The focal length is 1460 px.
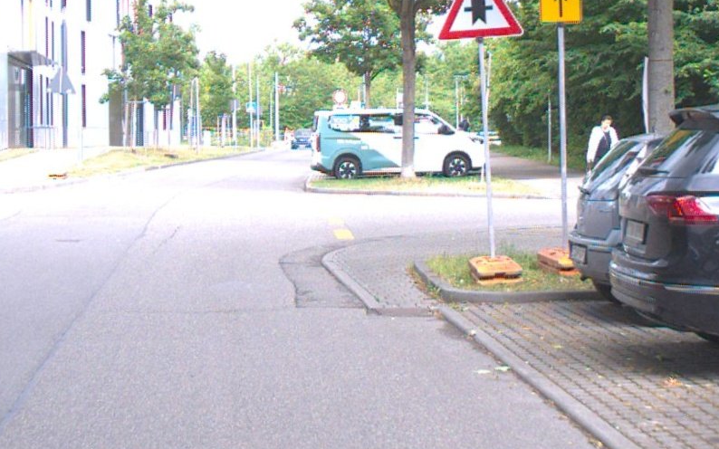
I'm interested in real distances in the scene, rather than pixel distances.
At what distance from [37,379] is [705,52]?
31202 mm

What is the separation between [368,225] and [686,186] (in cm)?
1454

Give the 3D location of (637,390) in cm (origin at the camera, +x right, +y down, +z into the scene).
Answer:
(160, 91, 873)

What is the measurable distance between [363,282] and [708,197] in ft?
20.7

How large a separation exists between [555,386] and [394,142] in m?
32.7

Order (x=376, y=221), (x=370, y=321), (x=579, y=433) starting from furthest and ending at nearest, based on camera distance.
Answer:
1. (x=376, y=221)
2. (x=370, y=321)
3. (x=579, y=433)

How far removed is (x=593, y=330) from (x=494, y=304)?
1941 mm

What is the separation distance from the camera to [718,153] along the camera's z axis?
900 cm

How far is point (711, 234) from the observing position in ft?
29.1

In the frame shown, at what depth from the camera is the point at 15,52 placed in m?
58.7

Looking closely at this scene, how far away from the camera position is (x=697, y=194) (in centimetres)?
888

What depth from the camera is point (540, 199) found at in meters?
29.6

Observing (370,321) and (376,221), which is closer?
(370,321)

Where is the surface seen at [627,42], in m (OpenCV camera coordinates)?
(6.77, -4.42, 37.60)

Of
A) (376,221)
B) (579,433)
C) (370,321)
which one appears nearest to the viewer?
(579,433)

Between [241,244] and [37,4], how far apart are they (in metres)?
47.6

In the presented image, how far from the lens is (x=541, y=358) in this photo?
33.2ft

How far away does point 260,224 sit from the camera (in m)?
24.0

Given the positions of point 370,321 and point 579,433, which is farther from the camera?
point 370,321

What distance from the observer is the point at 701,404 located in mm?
8239

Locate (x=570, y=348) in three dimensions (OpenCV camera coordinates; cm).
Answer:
(148, 82, 1053)

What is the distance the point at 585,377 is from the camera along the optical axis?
9.18m
